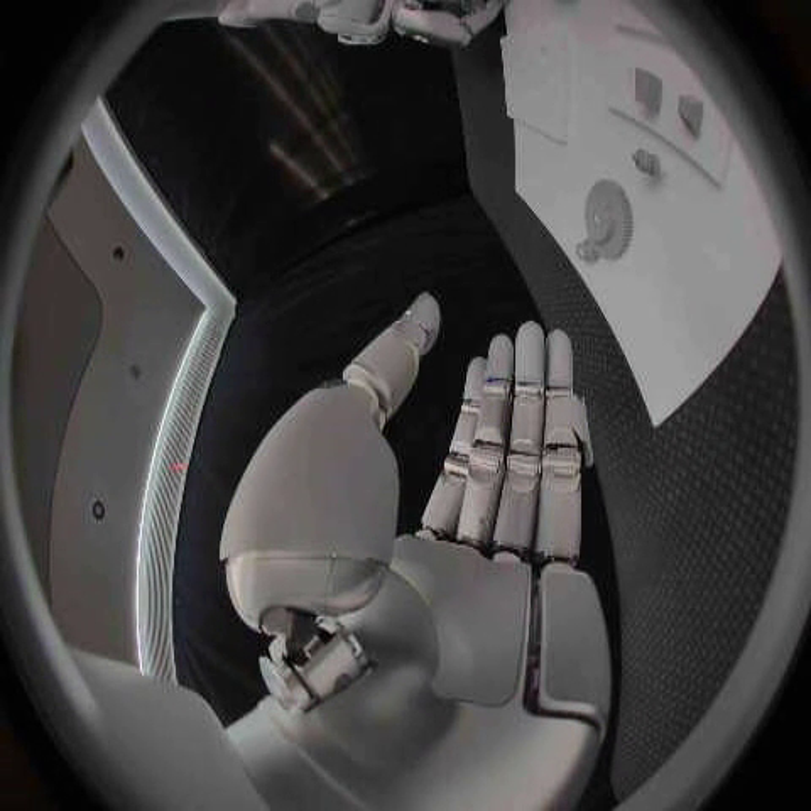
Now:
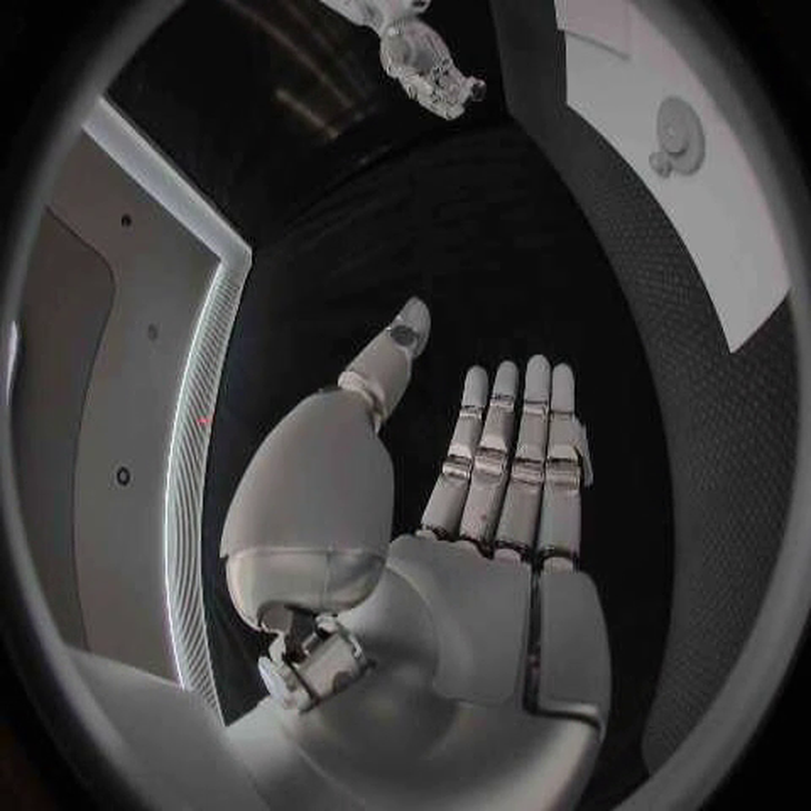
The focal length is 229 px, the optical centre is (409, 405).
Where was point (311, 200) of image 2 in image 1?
[299, 257]
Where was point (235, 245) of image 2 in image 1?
[221, 295]
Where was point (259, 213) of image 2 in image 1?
[246, 263]
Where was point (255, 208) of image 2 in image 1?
[243, 258]
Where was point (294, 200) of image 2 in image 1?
[282, 255]
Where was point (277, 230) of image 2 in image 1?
[264, 282]
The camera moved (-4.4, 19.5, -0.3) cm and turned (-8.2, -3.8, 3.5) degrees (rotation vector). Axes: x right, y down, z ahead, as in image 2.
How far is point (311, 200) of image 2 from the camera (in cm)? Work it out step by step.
Same point in image 1: (299, 257)
Lens distortion: too large to triangulate
Depth by eye ≈ 130.1 cm
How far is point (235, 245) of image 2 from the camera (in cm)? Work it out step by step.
Same point in image 1: (221, 295)
Lens distortion: too large to triangulate
Depth by eye ≈ 125.9 cm
